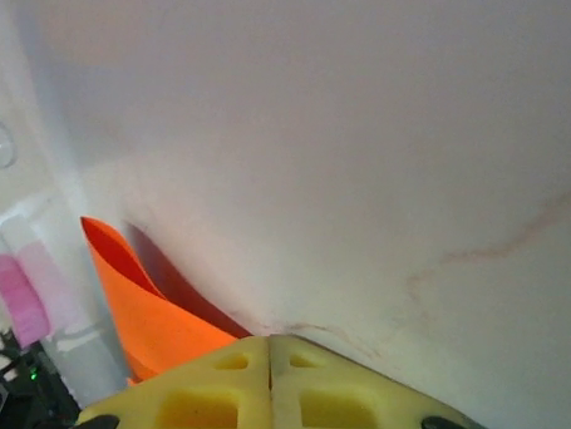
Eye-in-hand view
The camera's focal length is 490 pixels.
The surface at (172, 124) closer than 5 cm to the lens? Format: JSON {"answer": false}
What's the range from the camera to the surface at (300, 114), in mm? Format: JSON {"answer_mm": 70}
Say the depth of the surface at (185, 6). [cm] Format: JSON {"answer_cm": 8.3}
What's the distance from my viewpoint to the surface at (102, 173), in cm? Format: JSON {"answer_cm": 15.0}
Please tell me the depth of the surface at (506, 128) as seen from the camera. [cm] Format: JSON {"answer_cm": 4.8}
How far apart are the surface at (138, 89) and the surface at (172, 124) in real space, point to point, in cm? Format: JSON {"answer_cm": 1.5}
